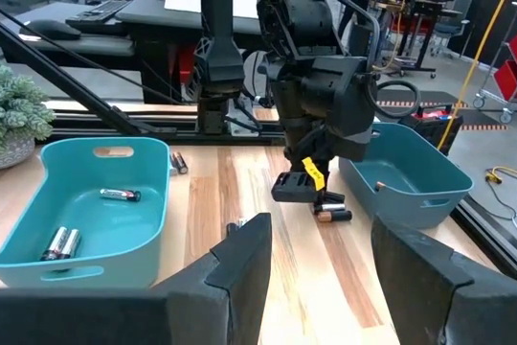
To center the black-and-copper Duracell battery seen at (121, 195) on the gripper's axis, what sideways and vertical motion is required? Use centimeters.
left 23.9, down 11.6

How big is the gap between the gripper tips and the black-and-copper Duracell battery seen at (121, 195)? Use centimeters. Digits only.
38.7

